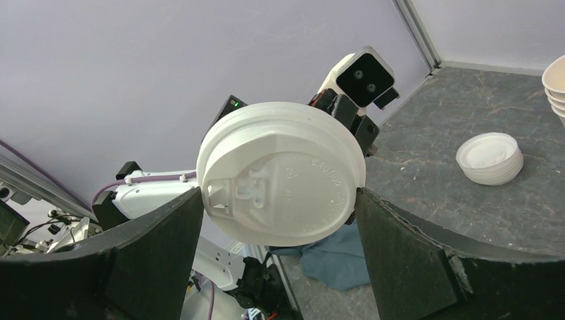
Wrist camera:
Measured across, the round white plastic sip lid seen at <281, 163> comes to 3.3in.
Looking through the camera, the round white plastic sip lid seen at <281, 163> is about 5.2in away.
